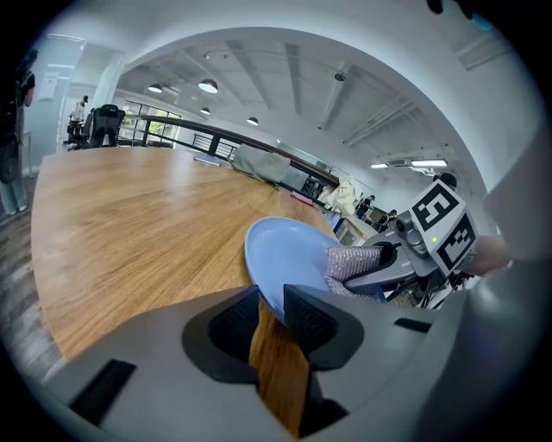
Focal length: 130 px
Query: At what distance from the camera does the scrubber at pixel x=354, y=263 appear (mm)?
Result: ~165 mm
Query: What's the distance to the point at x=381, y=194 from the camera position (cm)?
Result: ~503.7 cm
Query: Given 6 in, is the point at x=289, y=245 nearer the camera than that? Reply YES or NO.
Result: NO
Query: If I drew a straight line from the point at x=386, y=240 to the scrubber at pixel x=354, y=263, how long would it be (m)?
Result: ~0.069 m
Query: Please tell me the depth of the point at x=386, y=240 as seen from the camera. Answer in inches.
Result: ~6.5 in
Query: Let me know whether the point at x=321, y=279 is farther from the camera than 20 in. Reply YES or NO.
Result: NO
